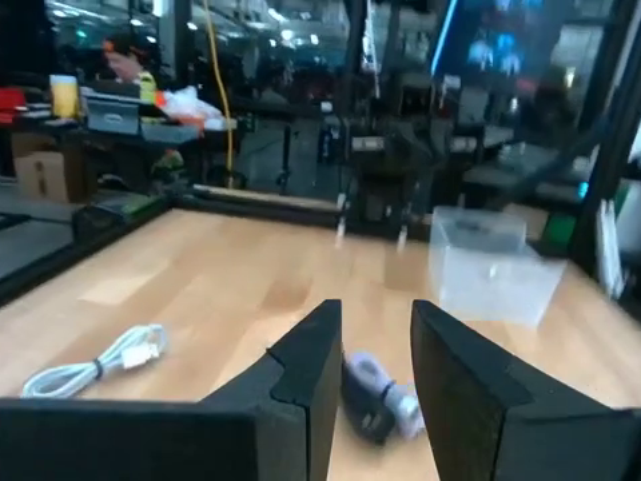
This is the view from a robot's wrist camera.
[request] Guess how far point (362, 219) is from the lens. Answer in a sentence.
[reply] It's roughly 752 millimetres from the lens.
[request] Give the depth of point (274, 210) relative to the camera. Tell me briefly.
[reply] Looks like 799 millimetres.
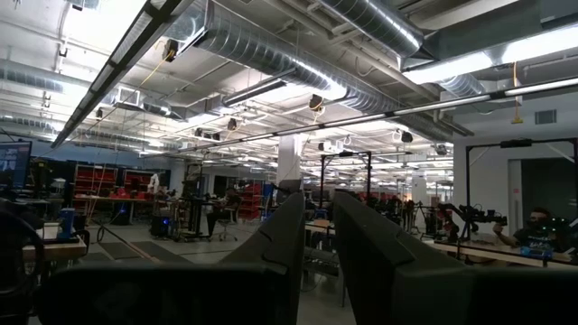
[request] Guess how far point (256, 27) is from the lens. Answer in a sentence.
[reply] It's roughly 2918 millimetres from the lens.
[request] Give the depth of point (402, 38) relative to the camera. Tell me briefly.
[reply] Looks like 2605 millimetres.
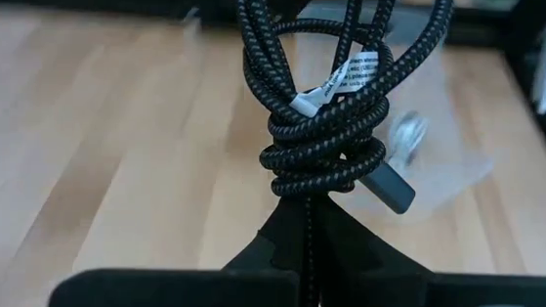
[request] Guess how far point (78, 76) is from the lens. Answer in a sentence.
[reply] It's roughly 369 millimetres from the lens.
[request] Give the depth of point (452, 266) relative to the camera. Tell me briefly.
[reply] Looks like 249 millimetres.
